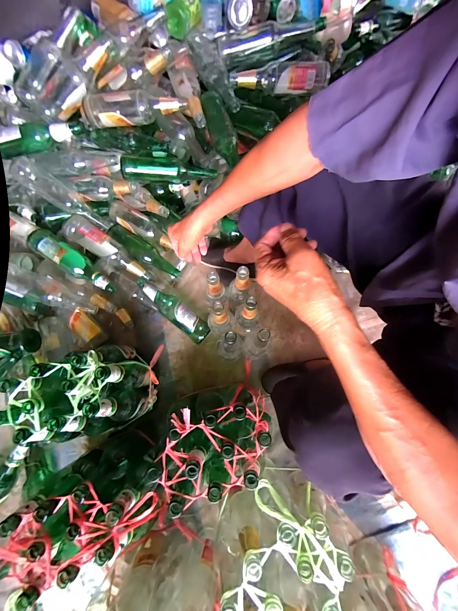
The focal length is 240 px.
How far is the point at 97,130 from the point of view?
672 millimetres

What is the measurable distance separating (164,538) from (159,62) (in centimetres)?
112.7

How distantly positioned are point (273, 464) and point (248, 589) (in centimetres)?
25.9

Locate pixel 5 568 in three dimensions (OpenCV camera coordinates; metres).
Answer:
(-0.381, 0.448, 0.401)

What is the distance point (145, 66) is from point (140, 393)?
2.673ft

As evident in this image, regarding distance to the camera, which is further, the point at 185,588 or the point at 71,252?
the point at 71,252

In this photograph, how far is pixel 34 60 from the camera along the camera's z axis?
0.61 m

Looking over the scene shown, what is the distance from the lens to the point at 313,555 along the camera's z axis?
381 mm

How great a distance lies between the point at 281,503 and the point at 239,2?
1.12m

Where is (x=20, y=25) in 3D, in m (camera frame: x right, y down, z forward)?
(-0.590, -0.792, 0.666)

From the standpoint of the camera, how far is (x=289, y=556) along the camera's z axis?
38.8cm

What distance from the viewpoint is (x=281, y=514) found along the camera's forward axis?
0.41 meters

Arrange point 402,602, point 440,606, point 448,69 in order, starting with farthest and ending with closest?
point 440,606 → point 402,602 → point 448,69

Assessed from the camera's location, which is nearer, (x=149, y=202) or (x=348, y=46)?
(x=149, y=202)

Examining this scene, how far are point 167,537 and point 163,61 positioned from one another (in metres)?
1.13

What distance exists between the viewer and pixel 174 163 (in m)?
0.66

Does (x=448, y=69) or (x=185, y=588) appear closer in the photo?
(x=448, y=69)

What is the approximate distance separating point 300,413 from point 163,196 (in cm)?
74.8

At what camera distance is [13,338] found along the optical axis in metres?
0.62

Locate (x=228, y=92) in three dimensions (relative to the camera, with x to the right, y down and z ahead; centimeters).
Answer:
(-0.3, -59.3, 65.6)

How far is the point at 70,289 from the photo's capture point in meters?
0.68

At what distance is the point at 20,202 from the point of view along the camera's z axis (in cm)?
67.2

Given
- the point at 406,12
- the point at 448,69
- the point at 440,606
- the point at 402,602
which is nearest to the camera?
the point at 448,69
